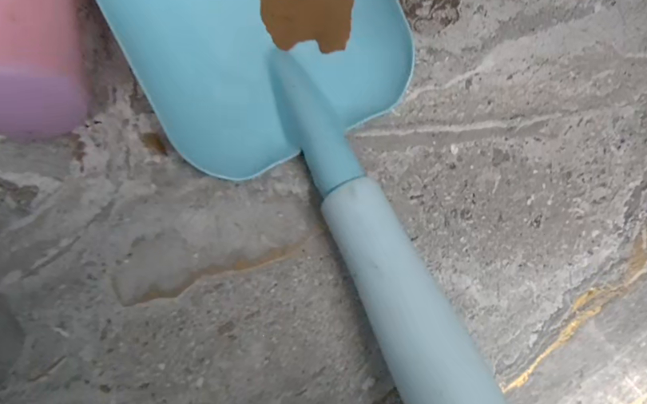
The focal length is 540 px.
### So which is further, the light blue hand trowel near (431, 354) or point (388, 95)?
Point (388, 95)

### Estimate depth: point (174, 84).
15.8 centimetres

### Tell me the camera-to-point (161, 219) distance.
16.3 centimetres

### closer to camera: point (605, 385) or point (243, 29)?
Point (605, 385)

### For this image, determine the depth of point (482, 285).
15.3 centimetres

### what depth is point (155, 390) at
15.3 centimetres

